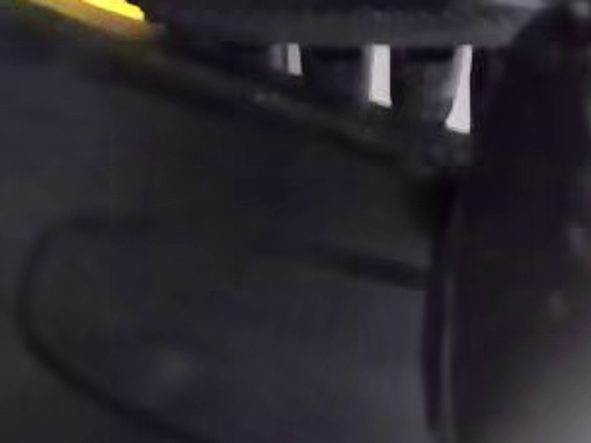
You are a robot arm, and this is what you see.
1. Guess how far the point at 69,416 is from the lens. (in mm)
111mm
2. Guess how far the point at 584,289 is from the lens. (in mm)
59mm
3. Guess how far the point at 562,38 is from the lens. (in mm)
55mm
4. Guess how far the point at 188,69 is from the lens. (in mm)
100mm
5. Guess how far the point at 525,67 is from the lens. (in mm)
60mm
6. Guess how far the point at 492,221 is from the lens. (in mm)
69mm
